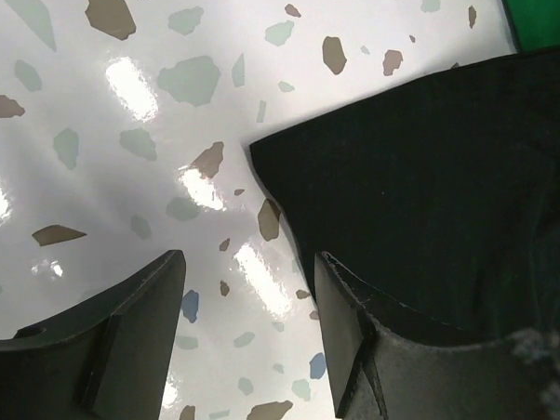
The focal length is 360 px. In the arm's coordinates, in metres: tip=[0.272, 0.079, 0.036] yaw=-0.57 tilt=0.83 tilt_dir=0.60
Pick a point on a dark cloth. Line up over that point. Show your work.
Dark cloth: pixel (424, 182)
Spot straight below the gripper: (226, 245)
Error right in the picture ~ 0.124 m
Error up in the picture ~ 0.029 m
Picture right, in the arm's axes = (cos(yaw), sin(yaw)) = (cos(-0.57), sin(-0.57)) = (0.842, -0.540)
Picture up, in the arm's axes = (-sin(yaw), cos(yaw)) = (0.540, 0.842)
Move = error right * picture right + error up * picture up = 0.124 * (0.842, -0.540) + 0.029 * (0.540, 0.842) = (0.120, -0.043) m
Target = tip + move = (0.272, 0.079) + (0.120, -0.043) = (0.392, 0.036) m
Length of the move = sqrt(0.120**2 + (-0.043)**2) = 0.127 m
Lined up before the move (within 0.02 m)? 0.127 >= 0.02, so no
